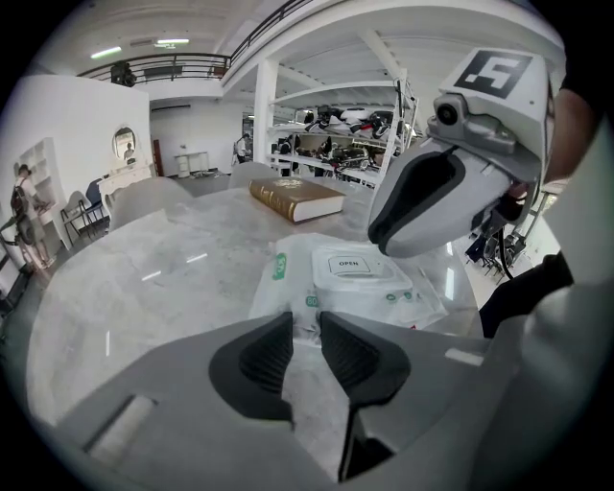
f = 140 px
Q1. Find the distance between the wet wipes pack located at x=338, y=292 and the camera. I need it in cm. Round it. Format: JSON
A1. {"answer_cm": 13}

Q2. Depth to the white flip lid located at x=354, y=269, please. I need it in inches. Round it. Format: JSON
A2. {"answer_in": 6}

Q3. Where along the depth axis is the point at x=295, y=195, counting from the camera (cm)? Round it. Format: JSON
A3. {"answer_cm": 31}

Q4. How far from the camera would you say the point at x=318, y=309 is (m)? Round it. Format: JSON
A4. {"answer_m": 0.12}

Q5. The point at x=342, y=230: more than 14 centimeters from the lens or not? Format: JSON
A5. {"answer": true}

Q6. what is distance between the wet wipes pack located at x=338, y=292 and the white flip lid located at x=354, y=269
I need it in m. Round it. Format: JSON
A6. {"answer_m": 0.03}

